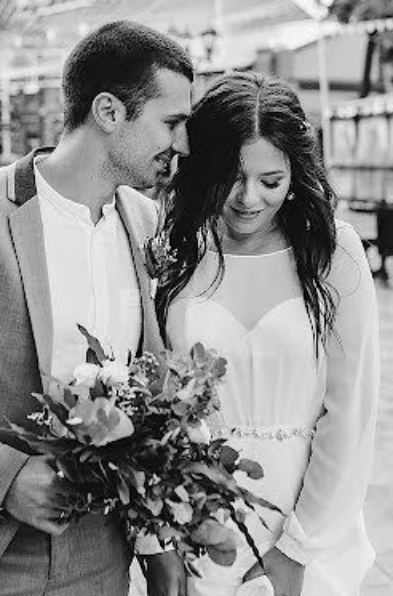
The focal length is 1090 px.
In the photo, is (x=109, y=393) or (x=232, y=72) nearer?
(x=109, y=393)

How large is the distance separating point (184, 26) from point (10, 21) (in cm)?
828

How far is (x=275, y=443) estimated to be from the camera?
2.44m

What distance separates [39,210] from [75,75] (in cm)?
30

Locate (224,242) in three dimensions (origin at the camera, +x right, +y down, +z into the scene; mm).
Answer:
(67, -135, 2629)

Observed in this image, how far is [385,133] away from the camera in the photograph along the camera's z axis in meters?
23.8

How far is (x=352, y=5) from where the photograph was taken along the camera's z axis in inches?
914

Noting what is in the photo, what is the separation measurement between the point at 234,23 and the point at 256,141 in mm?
28923

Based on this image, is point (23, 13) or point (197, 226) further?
point (23, 13)

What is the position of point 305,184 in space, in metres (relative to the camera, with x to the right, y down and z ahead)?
(0.25, -0.26, 2.55)

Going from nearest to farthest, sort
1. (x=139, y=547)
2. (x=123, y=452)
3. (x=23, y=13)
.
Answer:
1. (x=123, y=452)
2. (x=139, y=547)
3. (x=23, y=13)

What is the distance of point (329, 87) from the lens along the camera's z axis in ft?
134

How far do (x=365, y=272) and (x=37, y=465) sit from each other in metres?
0.89

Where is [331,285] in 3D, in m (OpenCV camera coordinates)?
(0.30, -0.03, 2.46)

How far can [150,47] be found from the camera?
2205 millimetres

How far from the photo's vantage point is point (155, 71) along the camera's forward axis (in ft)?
7.23

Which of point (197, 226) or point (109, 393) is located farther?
point (197, 226)

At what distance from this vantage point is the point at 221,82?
259 centimetres

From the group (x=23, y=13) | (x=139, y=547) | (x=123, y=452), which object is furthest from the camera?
(x=23, y=13)

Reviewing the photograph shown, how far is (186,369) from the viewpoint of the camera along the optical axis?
1.98m

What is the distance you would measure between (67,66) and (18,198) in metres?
0.32

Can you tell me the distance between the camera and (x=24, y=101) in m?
38.1

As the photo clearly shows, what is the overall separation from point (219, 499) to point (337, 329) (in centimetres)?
61
